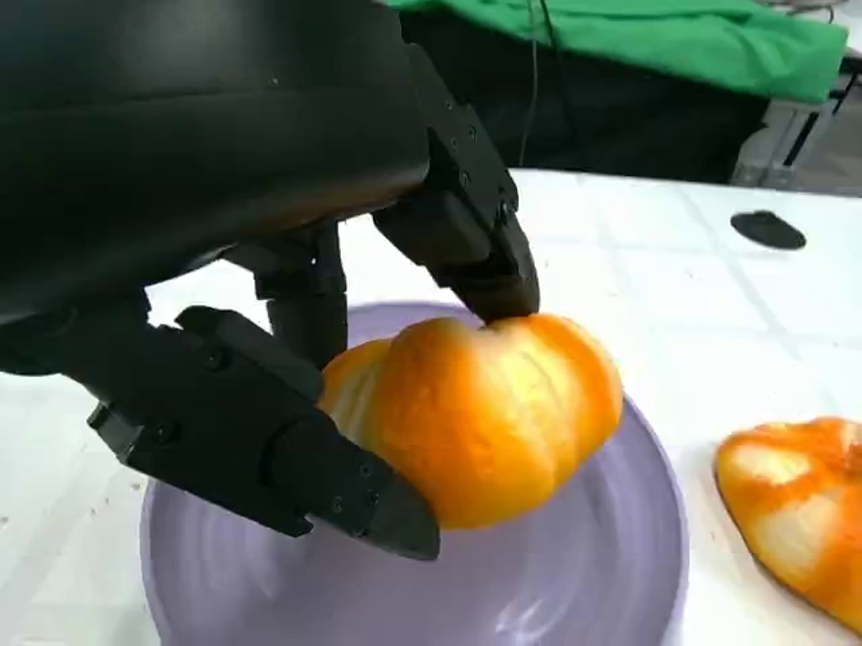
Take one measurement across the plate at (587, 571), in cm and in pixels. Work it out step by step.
Physical size ≈ 17.9 cm
Edge pixels: (151, 606), (683, 515)
Apparent size = √((683 - 151)² + (606 - 515)²) = 540 px
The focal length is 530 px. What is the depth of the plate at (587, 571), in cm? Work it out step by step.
Distance from the camera = focal length × physical size / apparent size = 530 × 17.9 / 540 = 17.6 cm
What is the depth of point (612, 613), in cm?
17.9
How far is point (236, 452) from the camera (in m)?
0.085
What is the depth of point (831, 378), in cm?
29.8
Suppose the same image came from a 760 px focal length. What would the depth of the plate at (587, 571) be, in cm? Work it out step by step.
Distance from the camera = focal length × physical size / apparent size = 760 × 17.9 / 540 = 25.2 cm
